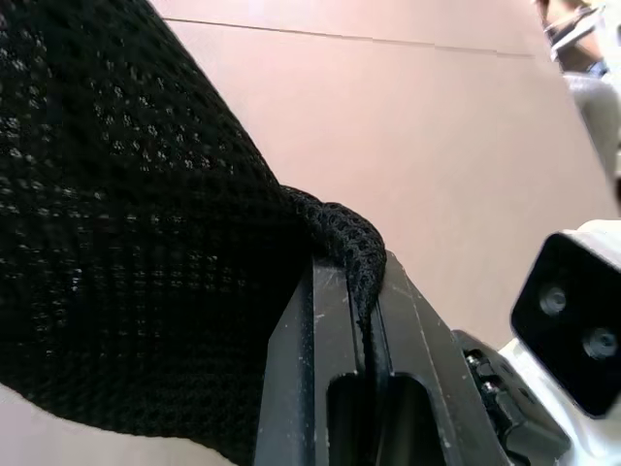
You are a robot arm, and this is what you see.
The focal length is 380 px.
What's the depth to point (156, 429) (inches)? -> It's about 3.6 in away.
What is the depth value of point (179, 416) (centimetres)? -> Depth: 9.0 cm.
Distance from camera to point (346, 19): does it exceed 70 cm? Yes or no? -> No.
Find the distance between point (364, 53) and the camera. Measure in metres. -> I'd say 0.298 m.
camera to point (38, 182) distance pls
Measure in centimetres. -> The depth is 6.5 cm.
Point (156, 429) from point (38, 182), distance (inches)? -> Roughly 2.5 in.
